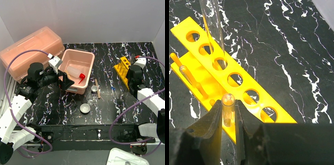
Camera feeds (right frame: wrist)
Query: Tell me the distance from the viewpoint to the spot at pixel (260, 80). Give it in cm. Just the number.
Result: 30.3
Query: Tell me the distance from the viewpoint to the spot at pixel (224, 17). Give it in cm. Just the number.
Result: 34.7
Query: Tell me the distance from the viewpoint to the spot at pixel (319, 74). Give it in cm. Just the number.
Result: 32.3
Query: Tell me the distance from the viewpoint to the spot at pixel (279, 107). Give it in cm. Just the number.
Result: 19.4
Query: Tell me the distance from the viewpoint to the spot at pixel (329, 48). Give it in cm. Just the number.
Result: 34.7
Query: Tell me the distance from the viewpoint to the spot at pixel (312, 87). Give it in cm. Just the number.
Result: 31.1
